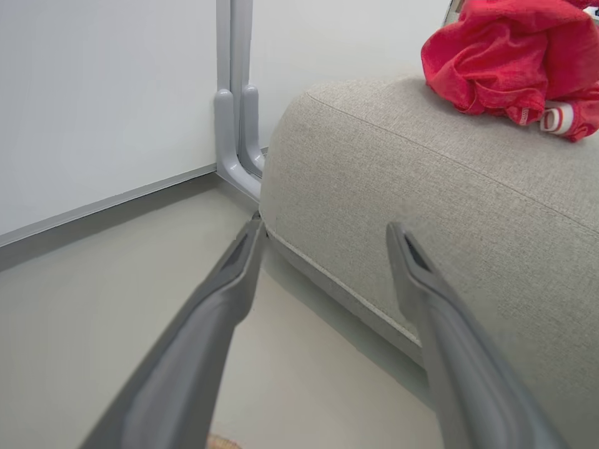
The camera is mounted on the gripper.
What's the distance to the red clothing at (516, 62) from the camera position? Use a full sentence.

The red clothing at (516, 62) appears at a camera distance of 28.0 centimetres.

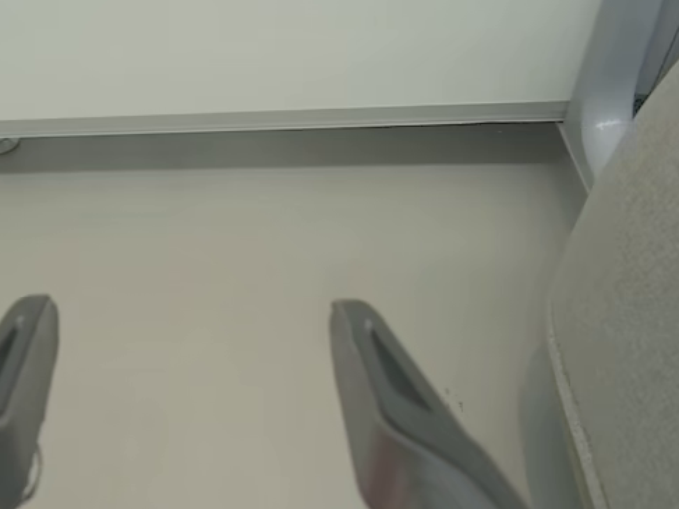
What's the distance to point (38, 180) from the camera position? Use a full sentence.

Point (38, 180) appears at a camera distance of 66.2 centimetres.

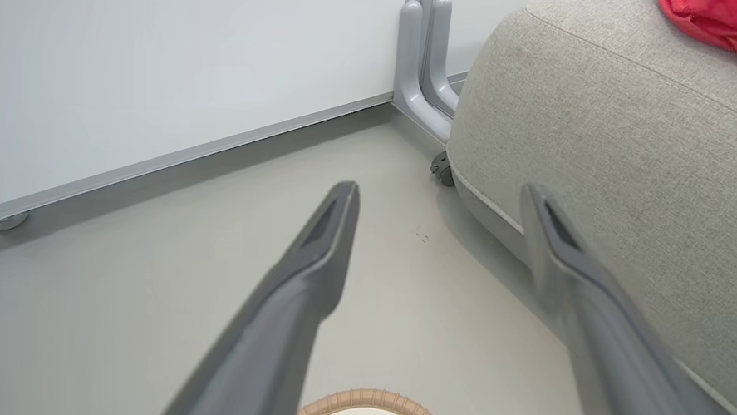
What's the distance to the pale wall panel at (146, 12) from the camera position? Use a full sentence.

The pale wall panel at (146, 12) appears at a camera distance of 44.0 centimetres.

